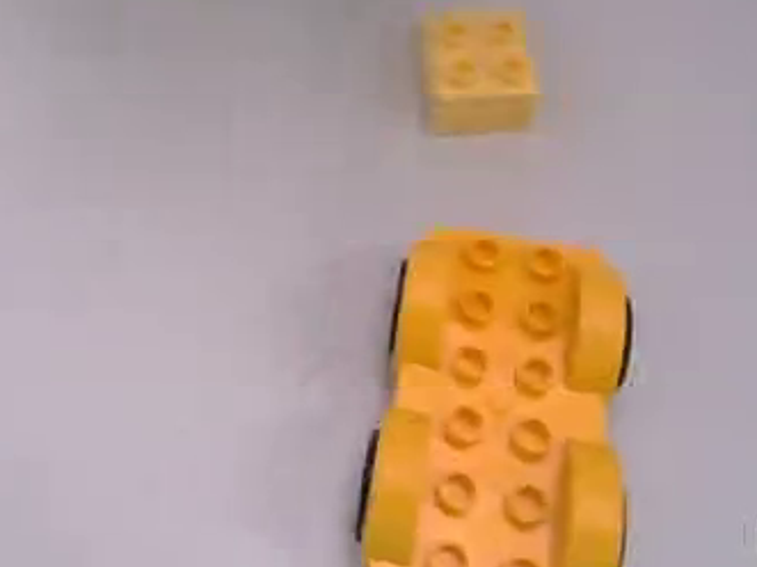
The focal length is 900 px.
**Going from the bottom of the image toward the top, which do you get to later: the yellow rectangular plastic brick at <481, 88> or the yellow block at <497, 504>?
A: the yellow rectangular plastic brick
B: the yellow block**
A

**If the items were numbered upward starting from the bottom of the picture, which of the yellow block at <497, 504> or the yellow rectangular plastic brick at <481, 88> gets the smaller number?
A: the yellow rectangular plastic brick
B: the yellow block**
B

